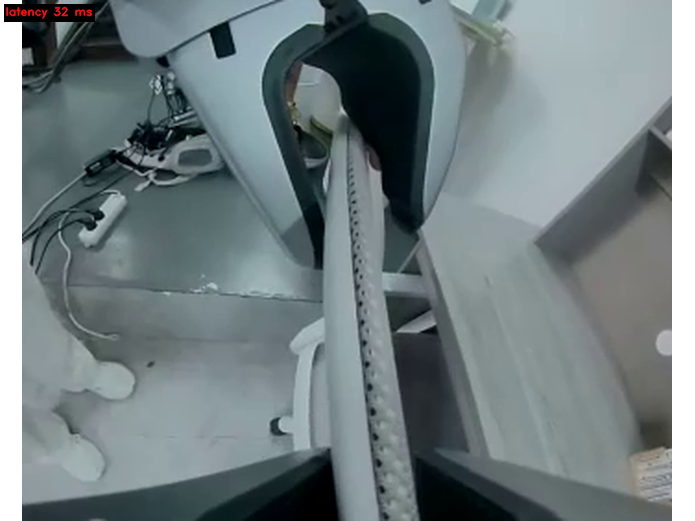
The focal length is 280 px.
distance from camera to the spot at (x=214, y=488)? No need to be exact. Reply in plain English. 2 inches or so.
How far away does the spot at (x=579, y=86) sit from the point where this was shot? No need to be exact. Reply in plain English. Close to 22 inches.
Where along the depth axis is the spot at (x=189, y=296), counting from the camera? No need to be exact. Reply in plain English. I'd say 28 inches.
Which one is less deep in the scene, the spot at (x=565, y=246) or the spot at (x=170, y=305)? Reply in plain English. The spot at (x=565, y=246) is nearer.
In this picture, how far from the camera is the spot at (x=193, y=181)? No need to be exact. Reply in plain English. It's roughly 38 inches from the lens.
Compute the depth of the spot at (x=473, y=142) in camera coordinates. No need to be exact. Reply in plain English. 39 inches or so.
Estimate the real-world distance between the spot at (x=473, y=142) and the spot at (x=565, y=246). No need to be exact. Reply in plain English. 24 inches or so.
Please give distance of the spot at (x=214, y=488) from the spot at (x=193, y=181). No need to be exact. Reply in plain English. My estimate is 44 inches.
